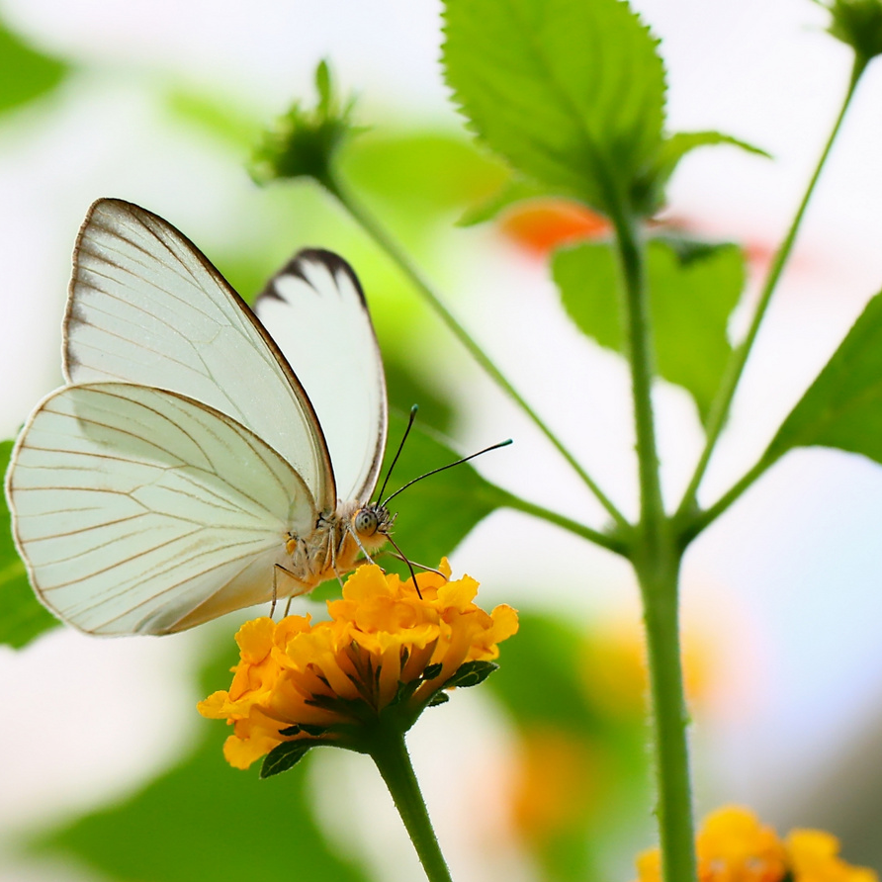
### Say the depth of the green stem seen at x=665, y=682.
~13.8 cm

### longest dimension the hairy stem seen at x=758, y=312
~4.0 cm

### Tell me how far into the scene the white butterfly seen at x=196, y=435 sits, measured from the camera.
~18.1 cm

### What depth would a depth sensor at the camera report for the hairy stem seen at x=758, y=312?
~14.4 cm

